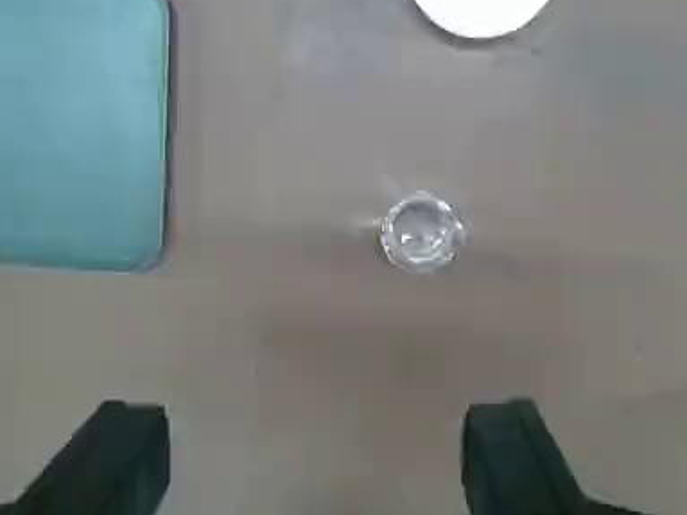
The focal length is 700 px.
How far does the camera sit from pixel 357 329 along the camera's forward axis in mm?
623

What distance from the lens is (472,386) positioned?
63.1cm

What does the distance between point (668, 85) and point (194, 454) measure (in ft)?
1.740

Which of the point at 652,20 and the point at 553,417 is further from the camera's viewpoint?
the point at 553,417

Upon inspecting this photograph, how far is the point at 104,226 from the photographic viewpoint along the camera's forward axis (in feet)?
1.976

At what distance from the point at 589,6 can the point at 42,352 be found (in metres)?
0.564

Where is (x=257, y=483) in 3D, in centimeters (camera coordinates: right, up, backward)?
(-7.9, -20.6, -65.9)

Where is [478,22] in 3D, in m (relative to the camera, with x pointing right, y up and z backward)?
(0.105, 0.182, -0.522)

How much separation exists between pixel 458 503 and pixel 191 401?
0.262 meters

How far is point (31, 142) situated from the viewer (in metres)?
0.588

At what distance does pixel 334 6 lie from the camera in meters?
0.562

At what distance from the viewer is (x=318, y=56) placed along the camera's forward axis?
571 mm

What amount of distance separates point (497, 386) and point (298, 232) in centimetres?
22.6

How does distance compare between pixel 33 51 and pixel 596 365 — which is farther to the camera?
pixel 596 365

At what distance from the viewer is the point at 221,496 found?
2.176 ft

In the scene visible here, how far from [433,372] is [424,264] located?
3.91 inches

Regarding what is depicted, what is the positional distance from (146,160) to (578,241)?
0.378 metres

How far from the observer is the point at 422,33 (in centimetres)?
56.4

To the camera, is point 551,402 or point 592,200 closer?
point 592,200

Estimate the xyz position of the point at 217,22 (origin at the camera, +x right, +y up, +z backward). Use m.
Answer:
(-0.105, 0.196, -0.568)

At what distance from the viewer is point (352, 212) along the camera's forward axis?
600mm
